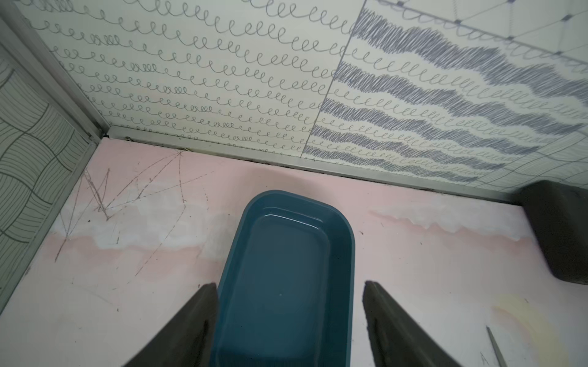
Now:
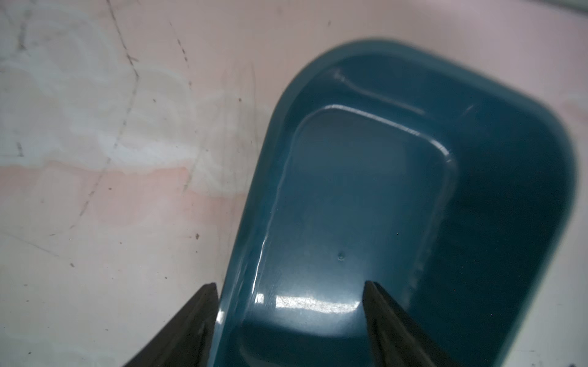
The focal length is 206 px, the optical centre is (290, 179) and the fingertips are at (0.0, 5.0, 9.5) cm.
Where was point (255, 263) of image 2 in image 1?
[230, 301]
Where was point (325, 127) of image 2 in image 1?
[267, 223]
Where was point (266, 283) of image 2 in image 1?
[236, 317]
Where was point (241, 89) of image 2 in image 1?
[229, 210]
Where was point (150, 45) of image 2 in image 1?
[193, 195]
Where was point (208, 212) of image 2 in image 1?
[207, 270]
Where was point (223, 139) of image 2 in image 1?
[220, 232]
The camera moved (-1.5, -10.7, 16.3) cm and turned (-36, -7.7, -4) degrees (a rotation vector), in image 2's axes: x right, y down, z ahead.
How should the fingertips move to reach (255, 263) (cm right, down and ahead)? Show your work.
In image 1: (230, 301)
Lens distortion: small
Without the rotation = (230, 301) rotated by (36, 7.7, 4) degrees = (263, 156)
Parallax in y = 156 - 263 = -107 px
Pixels from centre = 156 - 179 = -23 px
Depth = (focal length * move down - pixels from centre * move ahead) / parallax = (206 * (-10.7) - (-23) * 16.3) / (-107) = (-2204.2 - (-374.9)) / (-107) = -1829.3 / (-107) = 17.1 cm
Right of the camera ≈ -2.9 cm
Down from the camera ≈ 6.5 cm
From the fingertips = (right, down, depth) - fingertips = (-2.9, 6.5, 17.1) - (0.0, 5.0, 9.5) = (-2.9, 1.5, 7.6) cm
If I closed now, would that point be between the fingertips? no
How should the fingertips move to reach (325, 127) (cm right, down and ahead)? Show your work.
In image 1: (267, 223)
Lens distortion: small, but non-square pixels can throw off triangulation
Depth by eye ≈ 15.0 cm
Right of the camera ≈ 2.5 cm
Down from the camera ≈ -3.5 cm
From the fingertips = (right, down, depth) - fingertips = (2.5, -3.5, 15.0) - (0.0, 5.0, 9.5) = (2.5, -8.5, 5.5) cm
If I closed now, would that point be between the fingertips? no
